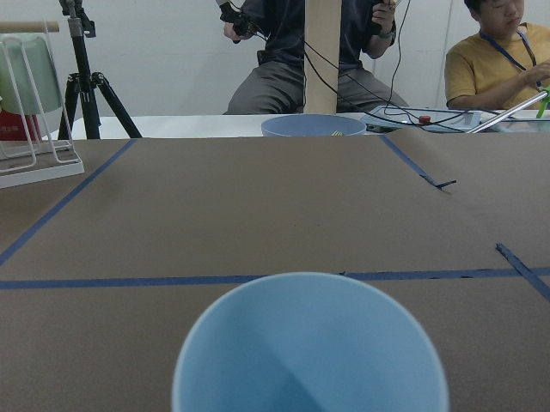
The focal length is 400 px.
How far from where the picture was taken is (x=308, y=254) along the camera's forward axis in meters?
0.320

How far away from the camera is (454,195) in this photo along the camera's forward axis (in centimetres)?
42.7

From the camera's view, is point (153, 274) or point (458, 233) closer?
point (153, 274)

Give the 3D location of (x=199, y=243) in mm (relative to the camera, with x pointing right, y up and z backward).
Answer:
(-64, -30, -337)

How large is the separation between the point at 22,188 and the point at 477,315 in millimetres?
472

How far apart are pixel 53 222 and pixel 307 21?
3.192 ft

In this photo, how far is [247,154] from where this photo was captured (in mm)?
565

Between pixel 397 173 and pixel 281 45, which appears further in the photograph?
pixel 281 45

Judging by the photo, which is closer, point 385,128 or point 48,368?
point 48,368

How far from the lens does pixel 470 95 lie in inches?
61.55

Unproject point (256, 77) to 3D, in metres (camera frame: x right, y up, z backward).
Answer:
(-0.068, 0.467, -1.426)

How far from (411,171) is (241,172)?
0.688ft

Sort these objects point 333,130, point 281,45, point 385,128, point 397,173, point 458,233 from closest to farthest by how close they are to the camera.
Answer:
1. point 458,233
2. point 397,173
3. point 333,130
4. point 385,128
5. point 281,45

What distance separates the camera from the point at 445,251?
32.2 cm

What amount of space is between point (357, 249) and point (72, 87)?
678mm

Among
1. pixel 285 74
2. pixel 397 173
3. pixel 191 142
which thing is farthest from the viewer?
pixel 285 74

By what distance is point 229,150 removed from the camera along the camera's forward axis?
0.584m

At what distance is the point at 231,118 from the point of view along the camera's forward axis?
123.5cm

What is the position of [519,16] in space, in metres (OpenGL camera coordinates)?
(0.921, 0.724, -1.497)

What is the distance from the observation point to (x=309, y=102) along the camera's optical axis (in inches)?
47.74

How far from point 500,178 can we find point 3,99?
597 millimetres

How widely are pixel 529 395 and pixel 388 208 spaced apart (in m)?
0.223

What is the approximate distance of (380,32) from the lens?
55.42 inches
